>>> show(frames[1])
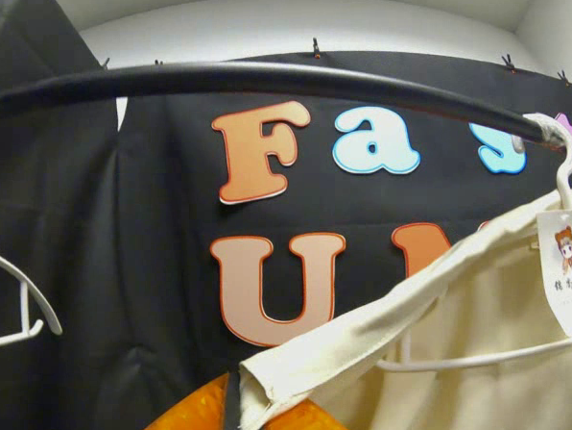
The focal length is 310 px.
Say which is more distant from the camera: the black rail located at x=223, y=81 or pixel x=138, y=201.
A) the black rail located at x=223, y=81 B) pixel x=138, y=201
B)
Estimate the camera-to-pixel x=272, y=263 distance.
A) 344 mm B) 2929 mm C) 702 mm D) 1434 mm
C)
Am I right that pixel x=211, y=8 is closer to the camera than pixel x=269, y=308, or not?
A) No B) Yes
A)
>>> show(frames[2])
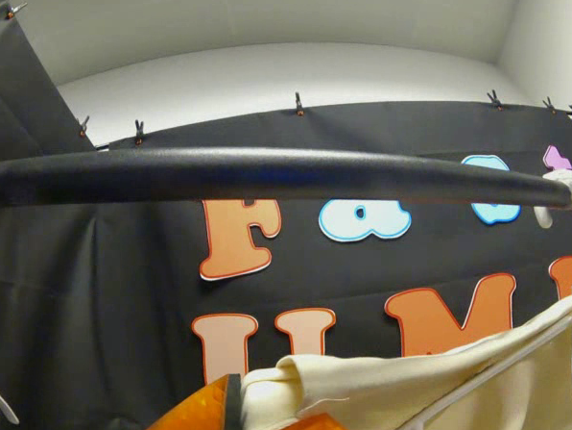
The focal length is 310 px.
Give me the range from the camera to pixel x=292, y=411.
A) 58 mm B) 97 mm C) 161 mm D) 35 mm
B)
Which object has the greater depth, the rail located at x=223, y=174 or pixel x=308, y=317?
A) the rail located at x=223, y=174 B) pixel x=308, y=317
B)
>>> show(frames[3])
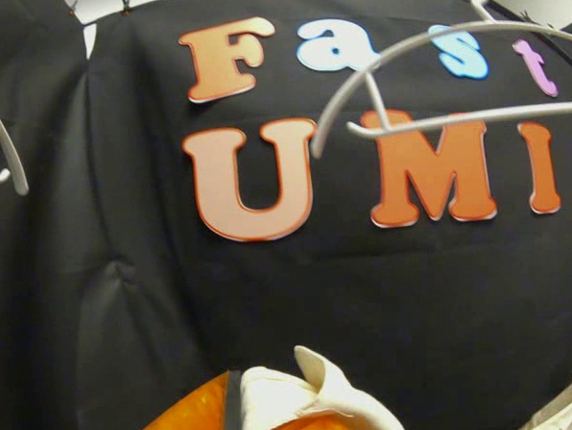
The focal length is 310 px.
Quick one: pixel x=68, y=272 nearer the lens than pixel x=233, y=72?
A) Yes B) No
A)
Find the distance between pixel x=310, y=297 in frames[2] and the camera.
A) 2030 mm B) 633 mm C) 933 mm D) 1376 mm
B)
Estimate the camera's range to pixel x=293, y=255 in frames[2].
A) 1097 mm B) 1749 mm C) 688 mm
C)
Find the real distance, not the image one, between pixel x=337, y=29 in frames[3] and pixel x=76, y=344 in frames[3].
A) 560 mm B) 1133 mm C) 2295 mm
B)
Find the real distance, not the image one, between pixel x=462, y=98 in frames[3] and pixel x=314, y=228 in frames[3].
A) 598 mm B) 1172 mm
A)
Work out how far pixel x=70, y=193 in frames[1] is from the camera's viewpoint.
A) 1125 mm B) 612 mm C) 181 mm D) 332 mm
B)
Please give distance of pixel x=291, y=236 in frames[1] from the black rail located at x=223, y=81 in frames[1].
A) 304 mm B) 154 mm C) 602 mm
C)
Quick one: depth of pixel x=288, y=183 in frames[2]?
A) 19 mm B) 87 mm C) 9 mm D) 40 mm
B)
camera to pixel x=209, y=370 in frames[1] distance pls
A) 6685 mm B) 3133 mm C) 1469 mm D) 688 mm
D)
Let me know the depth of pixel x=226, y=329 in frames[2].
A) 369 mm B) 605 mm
B)
